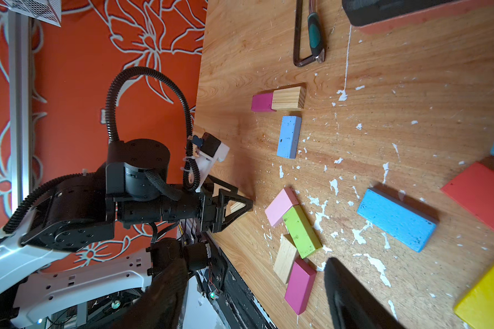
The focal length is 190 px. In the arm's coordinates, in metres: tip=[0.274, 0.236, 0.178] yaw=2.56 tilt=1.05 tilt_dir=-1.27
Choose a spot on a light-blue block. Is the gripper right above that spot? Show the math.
Light-blue block: at (289, 137)
Going straight down, the gripper lands at: (380, 229)
Offset right in the image ≈ -0.117 m
Offset up in the image ≈ 0.109 m
Image right, in the arm's axes = (cos(yaw), sin(yaw)) = (cos(2.56), sin(2.56)) = (-0.836, 0.549)
Image up, in the arm's axes = (-sin(yaw), cos(yaw)) = (-0.549, -0.836)
Move = offset right · image right + offset up · image up = -0.117 · (-0.836, 0.549) + 0.109 · (-0.549, -0.836) = (0.038, -0.155) m
Goal = tip + move = (0.274, 0.236) + (0.038, -0.155) = (0.312, 0.081) m
Length of the move = √(0.038² + (-0.155)²) = 0.160 m
Lined up (within 0.02 m)? 0.160 ≥ 0.02, so no
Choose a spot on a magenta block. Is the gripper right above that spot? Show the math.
Magenta block: at (262, 102)
Going straight down, the gripper lands at: (380, 229)
Offset right in the image ≈ -0.179 m
Offset up in the image ≈ 0.181 m
Image right, in the arm's axes = (cos(yaw), sin(yaw)) = (cos(2.56), sin(2.56)) = (-0.836, 0.549)
Image up, in the arm's axes = (-sin(yaw), cos(yaw)) = (-0.549, -0.836)
Move = offset right · image right + offset up · image up = -0.179 · (-0.836, 0.549) + 0.181 · (-0.549, -0.836) = (0.050, -0.250) m
Goal = tip + move = (0.274, 0.236) + (0.050, -0.250) = (0.324, -0.014) m
Length of the move = √(0.050² + (-0.250)²) = 0.255 m
Lined up (within 0.02 m)? 0.255 ≥ 0.02, so no
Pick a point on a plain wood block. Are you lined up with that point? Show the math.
Plain wood block: at (287, 98)
Going straight down, the gripper lands at: (380, 229)
Offset right in the image ≈ -0.119 m
Offset up in the image ≈ 0.168 m
Image right, in the arm's axes = (cos(yaw), sin(yaw)) = (cos(2.56), sin(2.56)) = (-0.836, 0.549)
Image up, in the arm's axes = (-sin(yaw), cos(yaw)) = (-0.549, -0.836)
Move = offset right · image right + offset up · image up = -0.119 · (-0.836, 0.549) + 0.168 · (-0.549, -0.836) = (0.007, -0.206) m
Goal = tip + move = (0.274, 0.236) + (0.007, -0.206) = (0.281, 0.030) m
Length of the move = √(0.007² + (-0.206)²) = 0.206 m
Lined up (within 0.02 m)? 0.206 ≥ 0.02, so no
